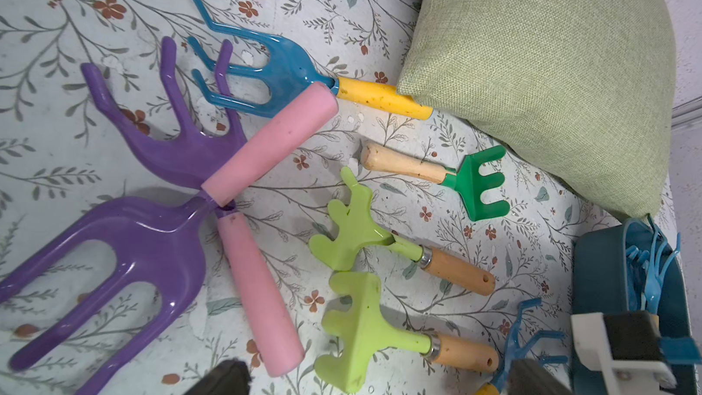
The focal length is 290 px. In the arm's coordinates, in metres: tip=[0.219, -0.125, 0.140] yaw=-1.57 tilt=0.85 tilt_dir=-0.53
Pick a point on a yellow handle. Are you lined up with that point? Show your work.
Yellow handle: at (378, 96)
Where the gripper would land if lowered vertically: (299, 330)
Error right in the picture ~ 0.059 m
Error up in the picture ~ 0.182 m
Picture right, in the arm's axes = (cos(yaw), sin(yaw)) = (cos(-1.57), sin(-1.57)) = (0.001, -1.000)
Picture up, in the arm's axes = (-sin(yaw), cos(yaw)) = (1.000, 0.001)
Move = error right * picture right + error up * picture up = 0.059 * (0.001, -1.000) + 0.182 * (1.000, 0.001) = (0.182, -0.059) m
New position = tip + move = (0.219, -0.125) + (0.182, -0.059) = (0.401, -0.184) m
Length of the move = sqrt(0.182**2 + (-0.059)**2) = 0.191 m
Lined up (within 0.02 m)? 0.191 >= 0.02, so no
